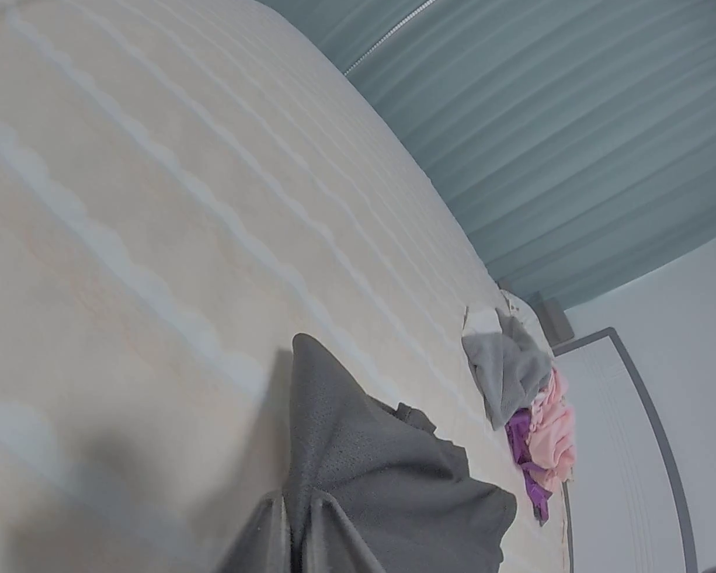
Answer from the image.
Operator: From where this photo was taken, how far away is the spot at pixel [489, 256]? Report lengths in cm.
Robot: approximately 166.7 centimeters
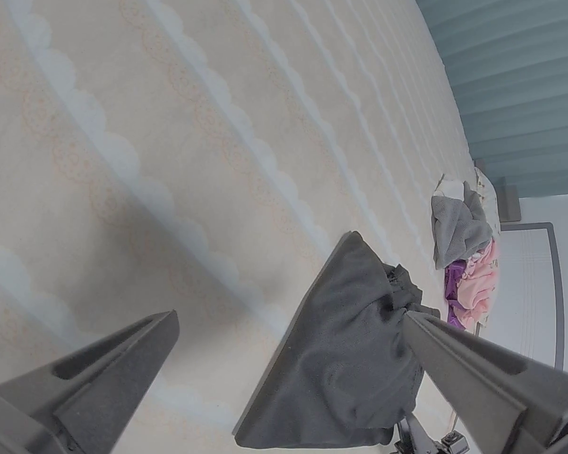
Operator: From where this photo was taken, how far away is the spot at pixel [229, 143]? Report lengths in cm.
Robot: approximately 15.1 centimeters
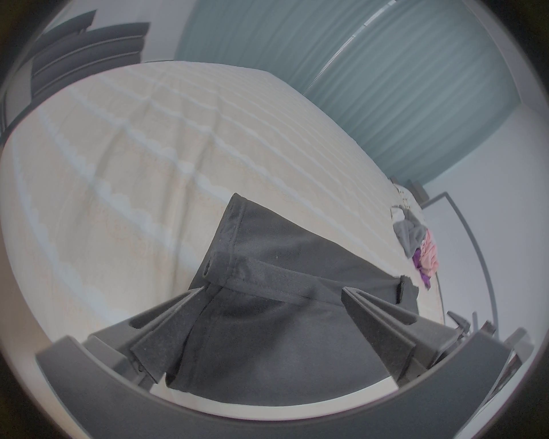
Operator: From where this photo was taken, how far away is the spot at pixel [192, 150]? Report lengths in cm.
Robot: approximately 16.1 centimeters
